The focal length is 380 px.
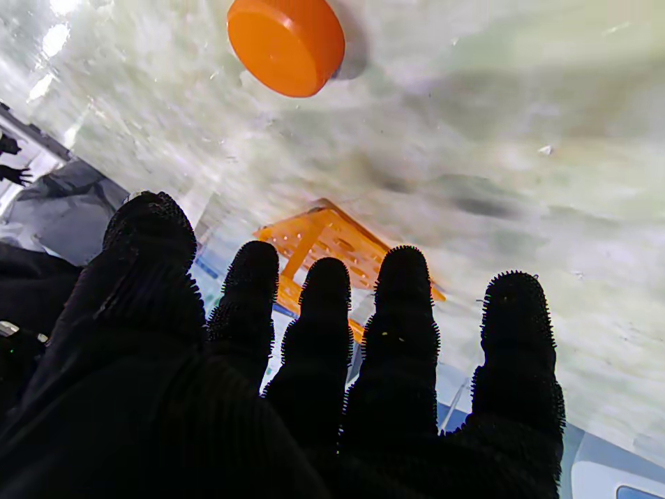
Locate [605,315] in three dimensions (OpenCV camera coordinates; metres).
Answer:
(0.116, 0.028, 0.176)

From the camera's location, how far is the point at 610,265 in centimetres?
14.2

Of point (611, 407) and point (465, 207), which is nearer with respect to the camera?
point (465, 207)

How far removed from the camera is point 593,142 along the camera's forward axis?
101 mm

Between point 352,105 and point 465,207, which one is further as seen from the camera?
point 465,207

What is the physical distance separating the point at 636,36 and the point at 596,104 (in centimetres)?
1.7

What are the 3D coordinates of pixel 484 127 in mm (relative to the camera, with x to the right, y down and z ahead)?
(43, -35, 115)

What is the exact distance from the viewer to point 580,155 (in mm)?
107

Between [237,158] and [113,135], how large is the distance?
8.81 inches

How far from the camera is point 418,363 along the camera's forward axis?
0.411ft

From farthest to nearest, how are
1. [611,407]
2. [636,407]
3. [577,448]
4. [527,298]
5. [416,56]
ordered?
[577,448], [611,407], [636,407], [527,298], [416,56]

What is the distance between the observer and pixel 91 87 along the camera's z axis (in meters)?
0.276

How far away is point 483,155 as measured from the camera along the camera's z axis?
0.126m

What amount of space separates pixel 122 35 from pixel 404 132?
15.1 cm

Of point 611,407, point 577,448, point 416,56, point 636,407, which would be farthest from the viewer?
point 577,448

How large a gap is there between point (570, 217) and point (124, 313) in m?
0.132

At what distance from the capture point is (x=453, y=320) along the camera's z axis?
0.311m

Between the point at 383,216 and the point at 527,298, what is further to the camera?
the point at 383,216

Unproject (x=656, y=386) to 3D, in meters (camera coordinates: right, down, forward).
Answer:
(0.168, 0.072, 0.216)

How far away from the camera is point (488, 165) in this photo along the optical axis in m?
0.129

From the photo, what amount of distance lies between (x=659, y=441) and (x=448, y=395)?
0.326m

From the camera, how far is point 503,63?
0.094 meters
